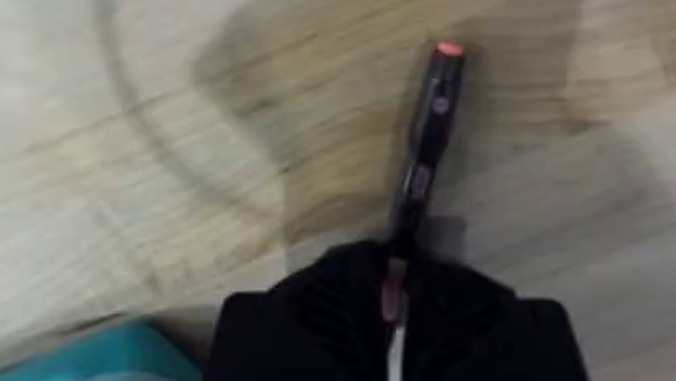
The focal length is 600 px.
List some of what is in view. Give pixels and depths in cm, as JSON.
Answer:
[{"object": "slim black pen", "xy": [426, 123], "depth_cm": 18.0}]

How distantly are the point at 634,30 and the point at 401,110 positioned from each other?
6.8cm

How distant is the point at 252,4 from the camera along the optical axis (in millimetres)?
172

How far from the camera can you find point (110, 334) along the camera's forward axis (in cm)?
20.9

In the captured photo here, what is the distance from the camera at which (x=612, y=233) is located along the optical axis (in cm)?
18.8

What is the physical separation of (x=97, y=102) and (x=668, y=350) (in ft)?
0.69

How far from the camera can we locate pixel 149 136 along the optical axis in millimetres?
193

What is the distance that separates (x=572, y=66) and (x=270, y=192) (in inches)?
3.91

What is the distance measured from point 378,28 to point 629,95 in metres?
0.07

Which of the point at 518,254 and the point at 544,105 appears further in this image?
the point at 518,254

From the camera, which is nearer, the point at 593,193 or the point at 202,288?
the point at 593,193

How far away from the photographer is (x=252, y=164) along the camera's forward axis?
0.19 metres

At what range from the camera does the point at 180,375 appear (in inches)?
7.79

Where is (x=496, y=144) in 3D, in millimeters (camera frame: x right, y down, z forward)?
(48, -14, 180)

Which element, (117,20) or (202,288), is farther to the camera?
(202,288)

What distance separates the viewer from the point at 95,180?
0.661ft

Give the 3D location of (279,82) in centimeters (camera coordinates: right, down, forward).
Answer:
(-1.7, -3.2, 18.0)

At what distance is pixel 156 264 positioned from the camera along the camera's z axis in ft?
0.70
